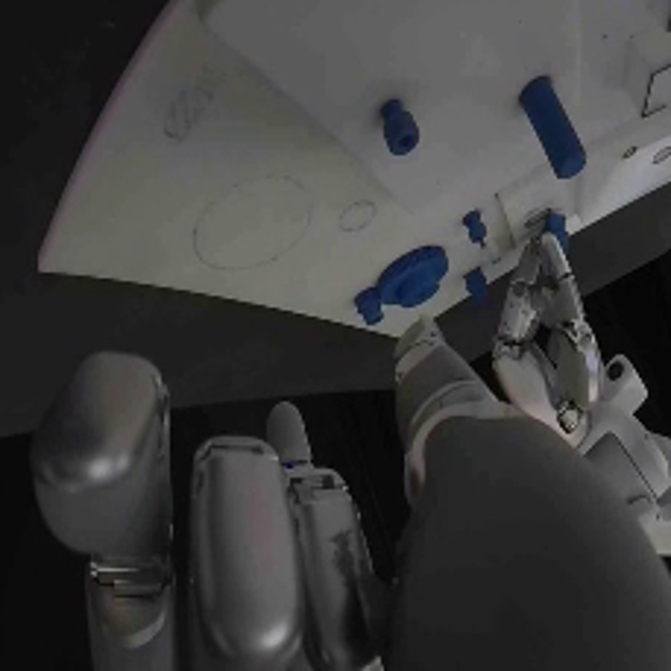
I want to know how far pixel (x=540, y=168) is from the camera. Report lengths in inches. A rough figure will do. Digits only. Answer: 10
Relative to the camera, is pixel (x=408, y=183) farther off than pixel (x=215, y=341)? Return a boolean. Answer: false
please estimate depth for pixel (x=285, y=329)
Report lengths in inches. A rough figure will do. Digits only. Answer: 13
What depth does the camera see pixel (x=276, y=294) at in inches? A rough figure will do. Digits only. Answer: 11
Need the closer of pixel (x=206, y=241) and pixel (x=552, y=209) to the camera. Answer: pixel (x=206, y=241)
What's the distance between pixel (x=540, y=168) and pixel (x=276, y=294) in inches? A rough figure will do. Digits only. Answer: 8
